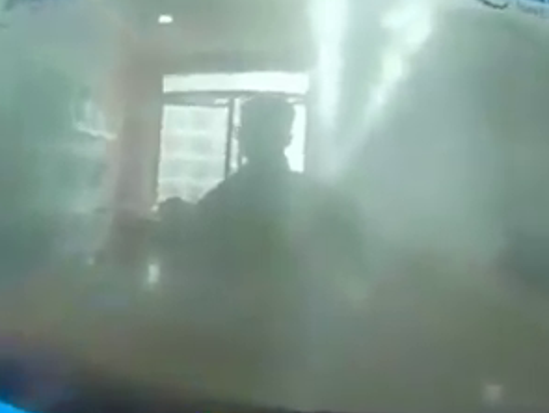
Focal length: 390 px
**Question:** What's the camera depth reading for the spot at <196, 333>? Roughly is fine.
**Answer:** 16 in

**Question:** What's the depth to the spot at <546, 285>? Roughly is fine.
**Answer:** 15 in

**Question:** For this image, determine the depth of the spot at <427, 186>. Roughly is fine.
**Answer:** 15 in

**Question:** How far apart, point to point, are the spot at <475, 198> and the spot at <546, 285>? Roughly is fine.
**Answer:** 5 in

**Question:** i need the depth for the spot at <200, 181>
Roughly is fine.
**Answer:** 16 in

